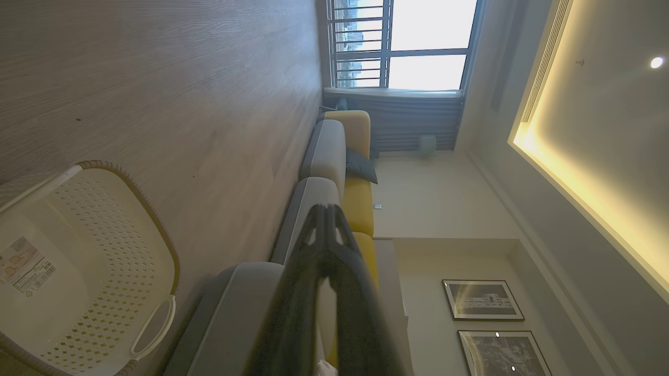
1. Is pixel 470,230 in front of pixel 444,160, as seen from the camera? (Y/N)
Y
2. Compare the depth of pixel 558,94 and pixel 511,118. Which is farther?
Probably pixel 511,118.
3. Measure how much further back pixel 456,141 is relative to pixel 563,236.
Around 1.6 meters deeper.
